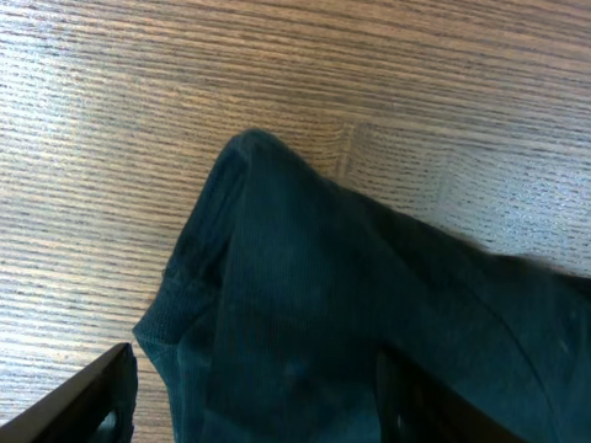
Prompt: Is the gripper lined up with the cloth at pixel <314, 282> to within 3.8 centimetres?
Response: Yes.

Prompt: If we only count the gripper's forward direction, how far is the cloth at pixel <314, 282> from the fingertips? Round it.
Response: 1 inch.

